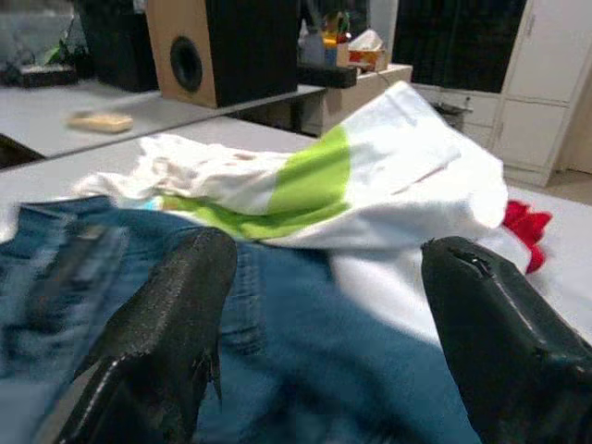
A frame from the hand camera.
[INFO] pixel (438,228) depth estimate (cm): 24
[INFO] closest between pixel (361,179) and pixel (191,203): pixel (361,179)
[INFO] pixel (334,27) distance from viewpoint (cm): 118
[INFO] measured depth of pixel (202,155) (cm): 38
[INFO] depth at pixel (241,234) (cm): 35
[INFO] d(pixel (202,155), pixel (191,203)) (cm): 5
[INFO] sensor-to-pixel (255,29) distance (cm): 86
